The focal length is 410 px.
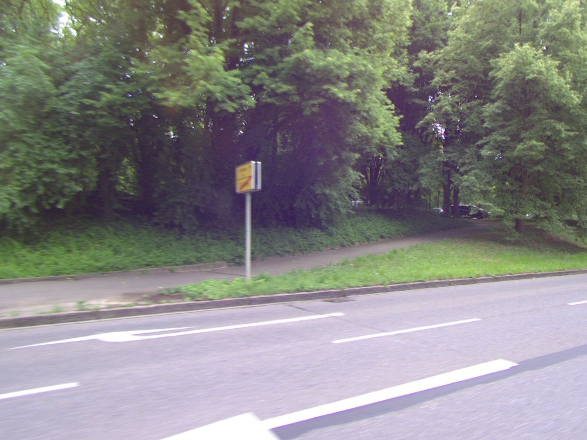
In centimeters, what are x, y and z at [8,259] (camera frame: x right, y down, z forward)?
(-692, 92, 1000)

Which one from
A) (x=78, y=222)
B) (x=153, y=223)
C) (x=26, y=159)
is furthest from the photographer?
(x=153, y=223)

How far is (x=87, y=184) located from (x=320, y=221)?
33.9 feet

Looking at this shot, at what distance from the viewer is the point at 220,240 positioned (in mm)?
14524

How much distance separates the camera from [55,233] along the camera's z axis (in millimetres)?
11791

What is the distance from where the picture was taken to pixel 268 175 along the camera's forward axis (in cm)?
1762

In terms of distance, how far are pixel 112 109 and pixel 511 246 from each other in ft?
54.7

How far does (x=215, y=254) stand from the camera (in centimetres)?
1336

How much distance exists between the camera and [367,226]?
20951 mm

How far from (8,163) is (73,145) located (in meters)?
1.55

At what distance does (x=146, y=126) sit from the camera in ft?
50.2

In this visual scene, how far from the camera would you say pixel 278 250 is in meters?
15.4

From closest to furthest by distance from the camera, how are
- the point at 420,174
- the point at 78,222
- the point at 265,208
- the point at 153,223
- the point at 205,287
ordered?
the point at 205,287 → the point at 78,222 → the point at 153,223 → the point at 265,208 → the point at 420,174

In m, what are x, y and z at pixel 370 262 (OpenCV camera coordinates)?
(2.39, 1.25, 12.51)

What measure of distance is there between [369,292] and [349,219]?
1272 centimetres

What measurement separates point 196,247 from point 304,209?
581 centimetres

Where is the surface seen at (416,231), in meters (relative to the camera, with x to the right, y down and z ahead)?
(6.95, 0.63, 22.91)

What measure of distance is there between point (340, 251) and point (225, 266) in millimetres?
4601

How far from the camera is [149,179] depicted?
14734 mm

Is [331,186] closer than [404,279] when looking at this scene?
No

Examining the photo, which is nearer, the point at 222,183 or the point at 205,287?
the point at 205,287

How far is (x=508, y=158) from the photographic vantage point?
2133 cm

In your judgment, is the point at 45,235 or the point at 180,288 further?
the point at 45,235
